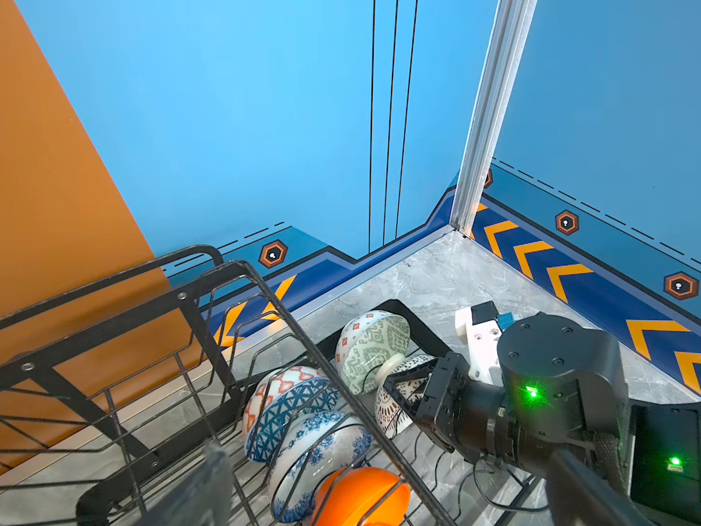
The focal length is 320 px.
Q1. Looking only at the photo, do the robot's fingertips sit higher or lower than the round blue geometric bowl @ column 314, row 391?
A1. Lower.

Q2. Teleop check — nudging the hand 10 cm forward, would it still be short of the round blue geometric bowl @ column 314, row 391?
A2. Yep.

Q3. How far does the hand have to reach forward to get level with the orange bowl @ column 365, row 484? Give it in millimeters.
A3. ~127 mm.

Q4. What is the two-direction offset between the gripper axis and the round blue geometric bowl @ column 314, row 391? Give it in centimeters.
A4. Left 8.0 cm and down 16.6 cm.

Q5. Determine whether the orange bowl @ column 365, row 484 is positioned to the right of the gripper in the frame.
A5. Nope.

